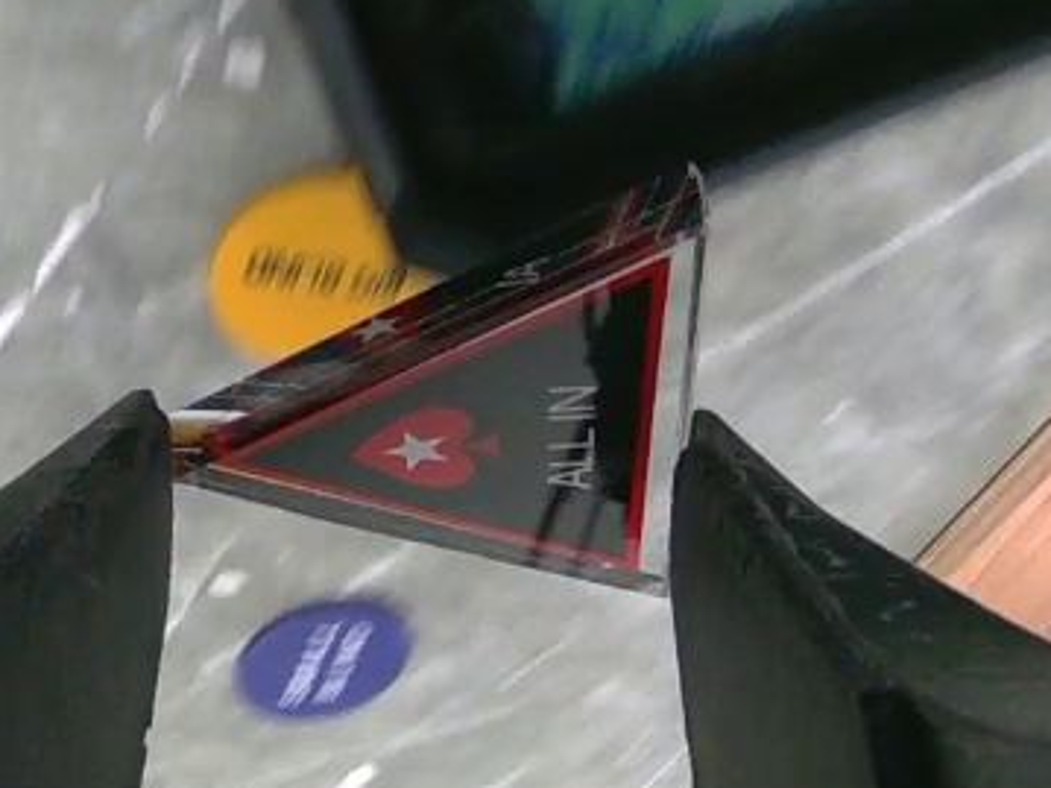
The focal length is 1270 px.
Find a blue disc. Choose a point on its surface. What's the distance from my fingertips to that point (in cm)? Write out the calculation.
Where the fingertips would meet: at (433, 426), depth ≈ 14.9 cm
Blue disc: at (329, 651), depth ≈ 34.0 cm
Ahead = object depth - fingertip depth = 34.0 - 14.9 = 19.1 cm
Right of the fingertips ≈ -3.6 cm
Down from the fingertips ≈ 8.3 cm
Total distance = √(ahead² + right² + down²) = √(19.1² + (-3.6)² + 8.3²) = 21.1 cm
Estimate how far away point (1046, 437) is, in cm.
39.1
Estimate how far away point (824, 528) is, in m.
0.106
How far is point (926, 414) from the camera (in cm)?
37.0
